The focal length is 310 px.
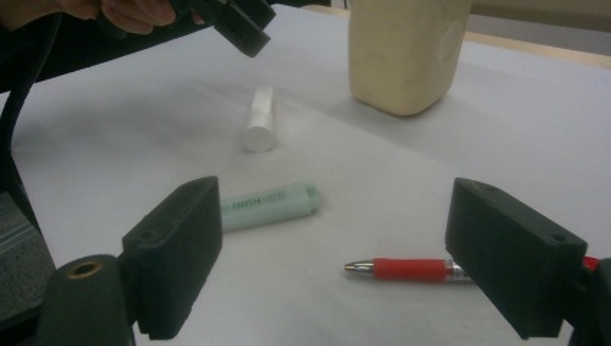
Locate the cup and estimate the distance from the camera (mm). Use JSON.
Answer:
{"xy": [408, 49], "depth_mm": 249}

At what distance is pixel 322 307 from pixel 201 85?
314 mm

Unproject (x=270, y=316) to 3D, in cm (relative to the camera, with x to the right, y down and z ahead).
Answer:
(-1.9, 7.8, 16.9)

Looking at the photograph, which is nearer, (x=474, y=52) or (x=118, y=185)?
(x=118, y=185)

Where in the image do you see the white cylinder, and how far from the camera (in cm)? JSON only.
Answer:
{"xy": [260, 120], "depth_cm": 27.1}

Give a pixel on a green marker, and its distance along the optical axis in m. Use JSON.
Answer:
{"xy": [267, 206], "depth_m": 0.210}

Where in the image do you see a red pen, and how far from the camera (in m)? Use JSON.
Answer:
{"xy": [409, 268], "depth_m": 0.173}

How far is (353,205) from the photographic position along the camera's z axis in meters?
0.223

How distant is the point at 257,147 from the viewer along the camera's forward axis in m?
0.276

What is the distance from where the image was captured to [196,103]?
354 millimetres

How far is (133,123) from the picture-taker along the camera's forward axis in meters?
0.333

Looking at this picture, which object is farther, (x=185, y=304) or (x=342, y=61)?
(x=342, y=61)

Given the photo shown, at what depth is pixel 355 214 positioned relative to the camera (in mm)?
217

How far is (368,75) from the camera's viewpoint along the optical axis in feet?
0.959

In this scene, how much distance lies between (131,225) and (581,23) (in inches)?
70.85

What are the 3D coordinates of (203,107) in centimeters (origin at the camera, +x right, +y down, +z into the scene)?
(-11.2, -7.2, 34.6)

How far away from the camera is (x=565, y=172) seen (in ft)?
0.753

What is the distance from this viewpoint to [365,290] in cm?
17.5

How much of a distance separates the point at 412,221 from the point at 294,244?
0.261 ft

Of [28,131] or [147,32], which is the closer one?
[147,32]

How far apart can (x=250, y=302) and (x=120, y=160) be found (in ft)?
0.642
